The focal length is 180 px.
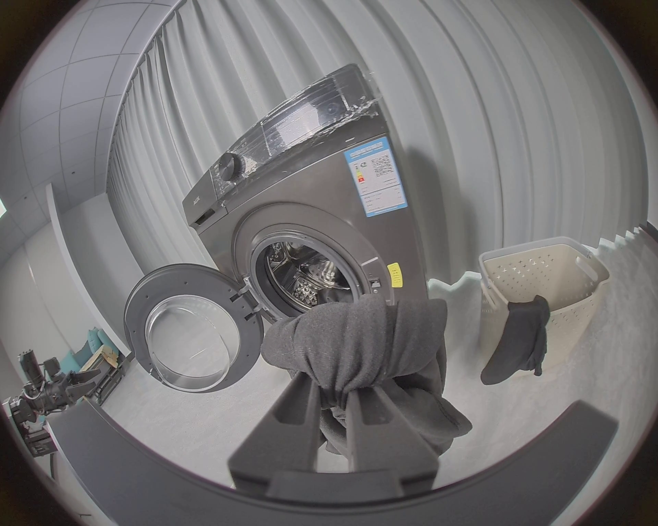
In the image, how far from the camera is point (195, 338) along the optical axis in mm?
449

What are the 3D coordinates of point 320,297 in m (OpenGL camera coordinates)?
(-0.041, -0.137, -0.707)

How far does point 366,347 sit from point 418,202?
0.807m

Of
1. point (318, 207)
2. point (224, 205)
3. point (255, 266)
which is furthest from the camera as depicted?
point (255, 266)

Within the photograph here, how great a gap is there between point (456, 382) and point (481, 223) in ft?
2.253

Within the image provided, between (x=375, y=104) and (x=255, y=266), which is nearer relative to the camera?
(x=375, y=104)

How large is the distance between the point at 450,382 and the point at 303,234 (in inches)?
26.41

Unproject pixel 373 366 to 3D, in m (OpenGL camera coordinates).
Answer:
(0.018, -0.043, -0.067)

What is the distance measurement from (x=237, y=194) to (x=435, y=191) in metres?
0.743

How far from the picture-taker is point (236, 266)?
1.712 ft

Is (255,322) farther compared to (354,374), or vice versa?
(255,322)

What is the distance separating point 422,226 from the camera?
2.507ft

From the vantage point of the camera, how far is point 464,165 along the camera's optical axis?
23.45 inches

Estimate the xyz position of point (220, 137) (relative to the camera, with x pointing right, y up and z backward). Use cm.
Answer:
(-64.8, 74.4, -81.6)

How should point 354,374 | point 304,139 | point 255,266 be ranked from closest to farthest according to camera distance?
1. point 354,374
2. point 304,139
3. point 255,266

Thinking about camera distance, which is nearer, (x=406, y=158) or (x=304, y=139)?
(x=304, y=139)

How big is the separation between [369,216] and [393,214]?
0.039 m

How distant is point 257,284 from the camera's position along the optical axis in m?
0.519

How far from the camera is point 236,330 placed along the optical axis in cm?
51.1

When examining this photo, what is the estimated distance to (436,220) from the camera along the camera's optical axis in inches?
28.61

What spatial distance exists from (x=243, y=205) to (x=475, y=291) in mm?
1036

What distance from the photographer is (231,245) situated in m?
0.469

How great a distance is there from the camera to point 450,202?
2.215ft
